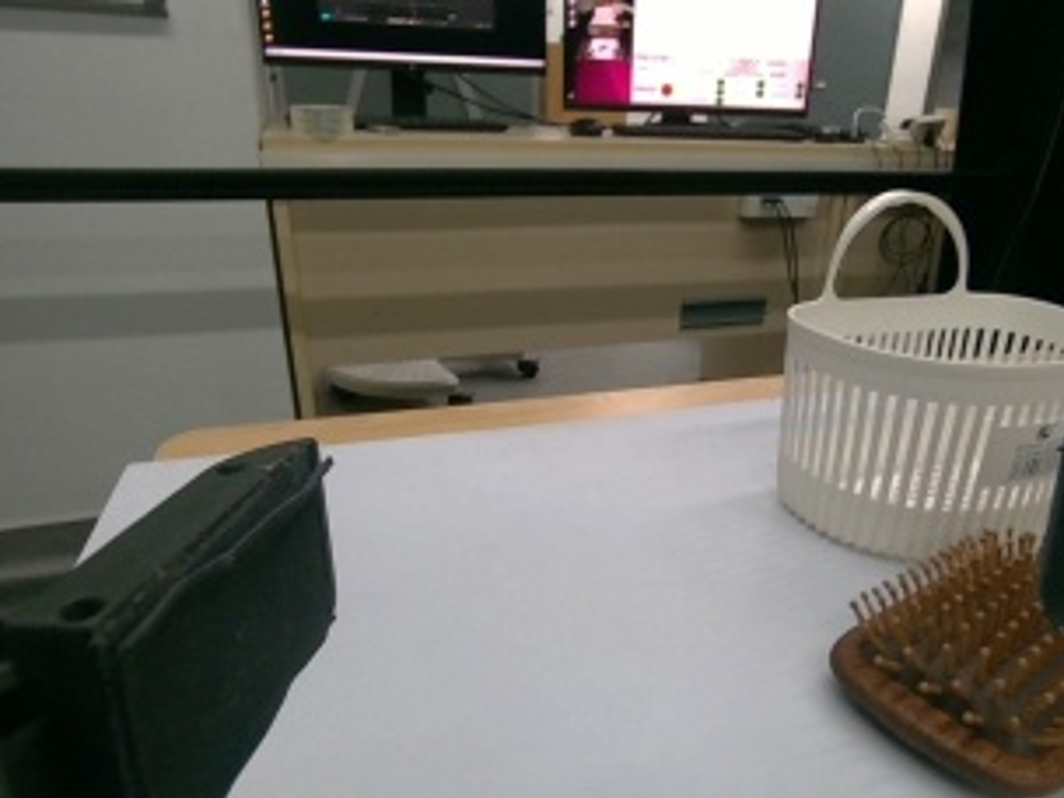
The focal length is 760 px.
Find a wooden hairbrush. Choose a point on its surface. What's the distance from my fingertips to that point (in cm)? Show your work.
Where the fingertips would meet: pixel (671, 470), depth ≈ 11.4 cm
Wooden hairbrush: pixel (953, 666), depth ≈ 24.6 cm
Forward = object depth - fingertip depth = 24.6 - 11.4 = 13.2 cm
Right of the fingertips ≈ 10.3 cm
Down from the fingertips ≈ 7.3 cm
Straight-line distance = √(forward² + right² + down²) = √(13.2² + 10.3² + 7.3²) = 18.3 cm
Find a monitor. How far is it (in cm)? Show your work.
Position in the image: (680, 61)
Edge pixels: (565, 61), (810, 61)
Apparent size = 810 - 565 = 245 px
Real size ≈ 59.9 cm
Depth = focal length × real size / apparent size = 760 × 59.9 / 245 = 185.8 cm
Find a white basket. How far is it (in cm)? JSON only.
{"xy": [943, 383], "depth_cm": 31.3}
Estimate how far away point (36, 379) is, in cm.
127.7
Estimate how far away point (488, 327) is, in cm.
155.3
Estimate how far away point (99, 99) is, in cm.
115.9
